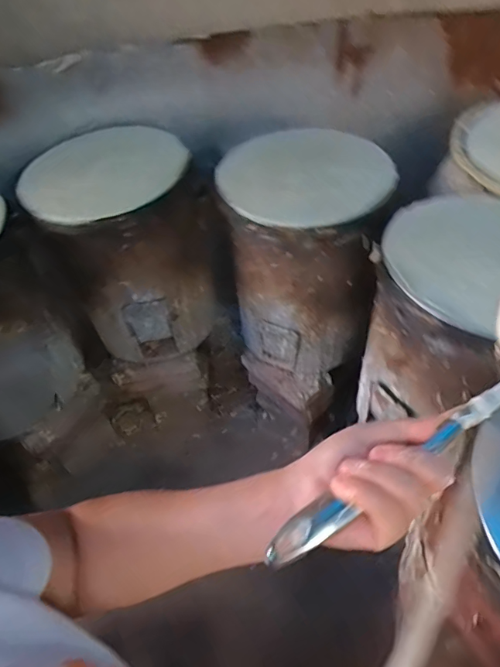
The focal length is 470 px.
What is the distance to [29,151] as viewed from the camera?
4.830 ft

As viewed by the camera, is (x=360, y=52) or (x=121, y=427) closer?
(x=360, y=52)

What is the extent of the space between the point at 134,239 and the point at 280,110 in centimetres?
62.6

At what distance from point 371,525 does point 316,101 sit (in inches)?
52.36

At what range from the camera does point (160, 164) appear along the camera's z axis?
1166 millimetres

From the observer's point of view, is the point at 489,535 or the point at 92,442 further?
the point at 92,442

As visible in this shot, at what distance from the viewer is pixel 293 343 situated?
1.216 meters

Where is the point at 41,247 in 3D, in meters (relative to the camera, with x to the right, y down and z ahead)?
(-0.517, -0.212, 1.174)

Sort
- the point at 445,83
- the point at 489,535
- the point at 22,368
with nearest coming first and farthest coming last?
the point at 489,535
the point at 22,368
the point at 445,83

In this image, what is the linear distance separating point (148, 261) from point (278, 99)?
61.3 centimetres

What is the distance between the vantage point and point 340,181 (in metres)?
1.009

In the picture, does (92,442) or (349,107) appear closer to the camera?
(349,107)

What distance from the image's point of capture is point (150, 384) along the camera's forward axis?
1480 mm

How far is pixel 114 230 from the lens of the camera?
3.391 ft

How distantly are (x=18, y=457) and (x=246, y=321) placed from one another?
840 millimetres

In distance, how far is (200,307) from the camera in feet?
4.325

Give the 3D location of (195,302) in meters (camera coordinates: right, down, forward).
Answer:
(-0.150, -0.086, 1.305)

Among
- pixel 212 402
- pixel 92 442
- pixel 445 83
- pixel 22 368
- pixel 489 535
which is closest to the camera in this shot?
pixel 489 535

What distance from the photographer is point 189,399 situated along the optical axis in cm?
160.3

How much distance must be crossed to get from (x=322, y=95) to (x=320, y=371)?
788 millimetres

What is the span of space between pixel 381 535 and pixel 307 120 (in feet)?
4.390

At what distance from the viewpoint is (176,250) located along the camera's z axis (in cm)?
113.3

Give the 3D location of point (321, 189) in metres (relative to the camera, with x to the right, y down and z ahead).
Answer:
(0.152, -0.307, 1.007)
